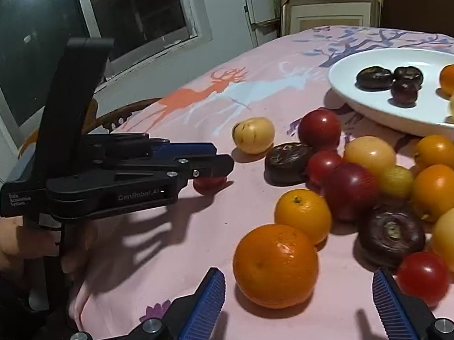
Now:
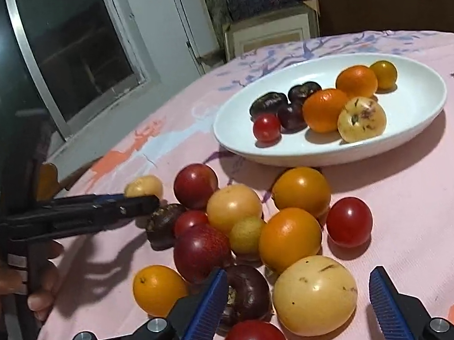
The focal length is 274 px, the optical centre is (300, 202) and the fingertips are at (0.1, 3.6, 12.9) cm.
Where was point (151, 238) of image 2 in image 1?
[274, 171]
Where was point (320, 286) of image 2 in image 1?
out of view
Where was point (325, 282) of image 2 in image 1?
out of view
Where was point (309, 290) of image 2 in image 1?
out of view
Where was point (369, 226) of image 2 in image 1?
out of view
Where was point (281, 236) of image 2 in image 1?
[437, 186]
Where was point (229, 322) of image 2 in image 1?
[393, 253]
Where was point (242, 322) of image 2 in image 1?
[412, 252]
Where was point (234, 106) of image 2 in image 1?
[340, 70]
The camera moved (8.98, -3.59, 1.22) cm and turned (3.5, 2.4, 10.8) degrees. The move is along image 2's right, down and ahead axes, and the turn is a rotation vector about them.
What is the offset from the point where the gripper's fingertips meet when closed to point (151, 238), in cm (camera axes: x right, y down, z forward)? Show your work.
In image 1: (274, 171)
Lens distortion: too large to triangulate
Estimated depth ≈ 20.1 cm
Right of the camera ≈ -12.3 cm
Down from the camera ≈ 3.0 cm
From the fingertips = (right, down, depth) − fingertips = (-12.3, 3.0, 20.1) − (0.1, 3.6, 12.9) = (-12.4, -0.6, 7.2) cm
Is that point where the fingertips would close? no
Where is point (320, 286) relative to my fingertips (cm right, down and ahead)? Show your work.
In image 1: out of view, so can't triangulate
Estimated depth ≈ 12.0 cm
Right of the camera = (x − centre x) × depth / focal length = (320 − 300) × 12.0 / 274 = 0.9 cm
Down from the camera = (y − centre y) × depth / focal length = (286 − 202) × 12.0 / 274 = 3.7 cm
From the fingertips = (right, down, depth) − fingertips = (0.9, 3.7, 12.0) − (0.1, 3.6, 12.9) = (0.8, 0.1, -0.9) cm
Is that point where the fingertips would close? yes
